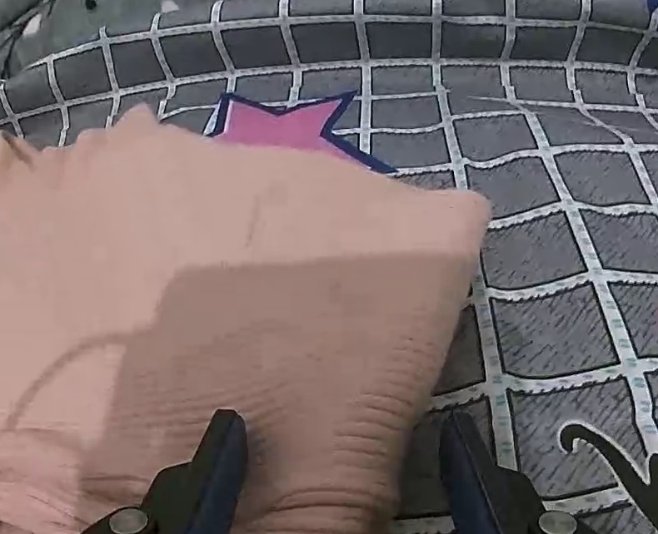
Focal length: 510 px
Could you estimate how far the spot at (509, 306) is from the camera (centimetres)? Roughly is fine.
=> Measured from the camera, the spot at (509, 306) is 16 cm away.
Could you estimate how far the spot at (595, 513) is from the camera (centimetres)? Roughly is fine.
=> Measured from the camera, the spot at (595, 513) is 10 cm away.
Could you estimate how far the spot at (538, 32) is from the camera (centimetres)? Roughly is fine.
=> Measured from the camera, the spot at (538, 32) is 25 cm away.
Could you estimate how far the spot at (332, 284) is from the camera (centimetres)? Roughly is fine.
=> Measured from the camera, the spot at (332, 284) is 14 cm away.
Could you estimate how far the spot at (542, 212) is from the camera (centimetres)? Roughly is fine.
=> Measured from the camera, the spot at (542, 212) is 19 cm away.
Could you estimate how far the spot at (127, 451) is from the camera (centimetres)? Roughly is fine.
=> Measured from the camera, the spot at (127, 451) is 11 cm away.
